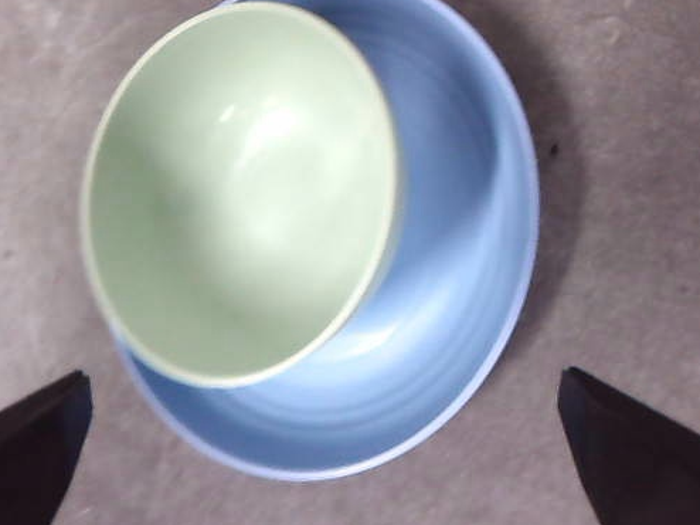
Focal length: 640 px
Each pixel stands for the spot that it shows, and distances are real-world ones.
<question>How far is point (156, 321) from point (104, 376)? No need to be exact. Don't use digits.</question>
<answer>nine centimetres</answer>
<question>depth from camera for point (104, 376)
No need to be exact. Don't use digits.</question>
<answer>thirty-two centimetres</answer>
<question>How far from the camera would you say point (50, 402) is? No need to be exact. Don't use digits.</question>
<answer>eleven centimetres</answer>
<question>is point (156, 321) nearer to camera compared to point (36, 284)
Return a boolean.</question>
<answer>true</answer>
<question>Point (105, 34) closer than 50 centimetres to the lens? Return a boolean.</question>
<answer>true</answer>
<question>is point (114, 417) closer than 14 centimetres to the camera
Return a boolean.</question>
<answer>false</answer>
<question>Depth estimate for point (133, 501), please. No need to be exact. Don't use digits.</question>
<answer>thirty-one centimetres</answer>
